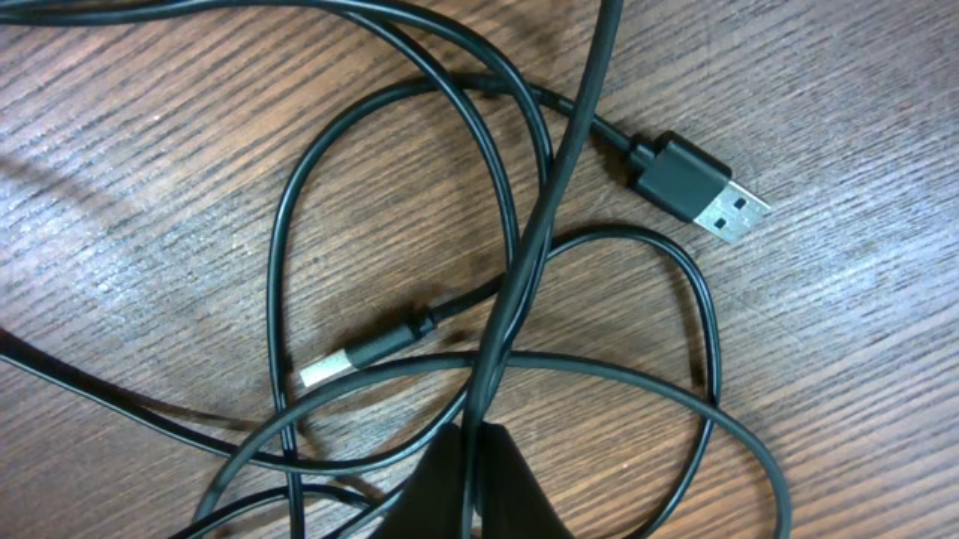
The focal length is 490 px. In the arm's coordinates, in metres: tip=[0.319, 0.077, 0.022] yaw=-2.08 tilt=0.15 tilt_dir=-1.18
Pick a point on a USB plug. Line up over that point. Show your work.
USB plug: at (681, 178)
Going straight down, the gripper lands at: (464, 375)
Error right in the image ≈ 0.046 m
Error up in the image ≈ 0.049 m
Image right, in the arm's axes = (cos(yaw), sin(yaw)) = (cos(-2.08), sin(-2.08)) = (-0.487, -0.873)
Image up, in the arm's axes = (-sin(yaw), cos(yaw)) = (0.873, -0.487)
Move = error right * image right + error up * image up = 0.046 * (-0.487, -0.873) + 0.049 * (0.873, -0.487) = (0.020, -0.064) m
New position = tip + move = (0.319, 0.077) + (0.020, -0.064) = (0.339, 0.013) m
Distance to move = sqrt(0.020^2 + (-0.064)^2) = 0.067 m
Lined up before the move (within 0.02 m)? 0.067 >= 0.02, so no
